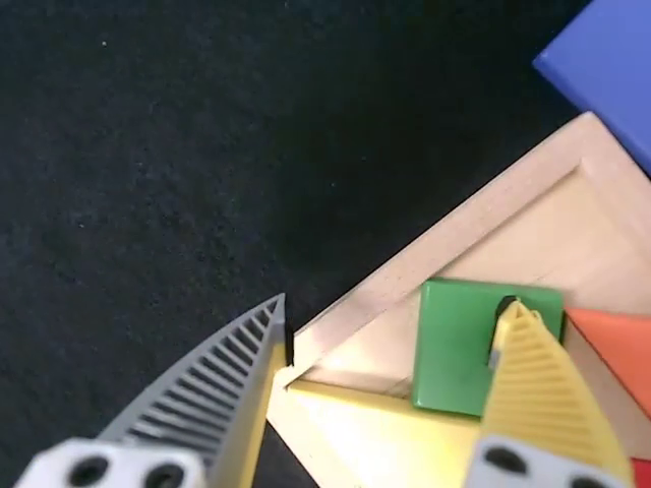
(1) In this picture, how far from the camera is the surface at column 632, row 185?
Solution: 112 millimeters.
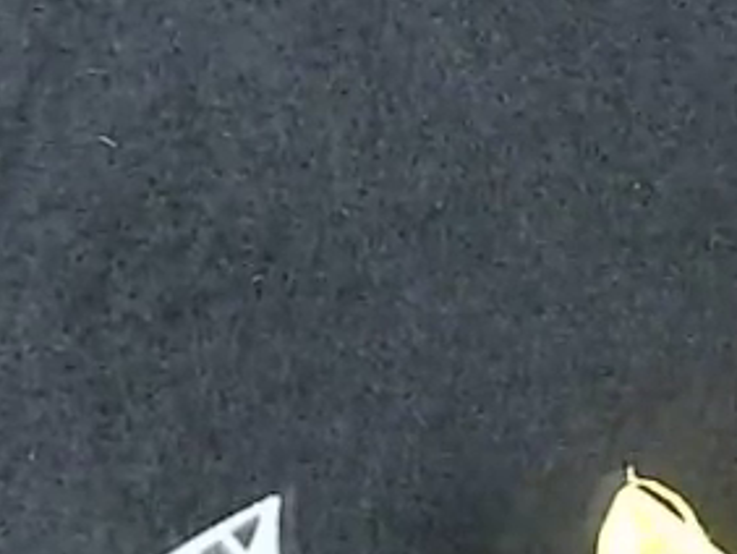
(2) In this picture, how far from the camera is the surface at column 152, row 163?
Solution: 180 millimeters.
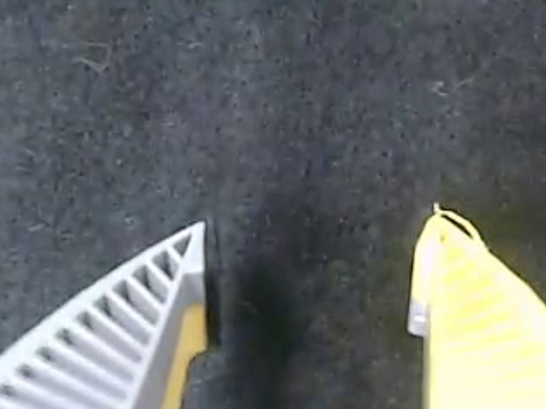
(3) In this picture, how far from the camera is the surface at column 35, row 295?
Solution: 144 millimeters.
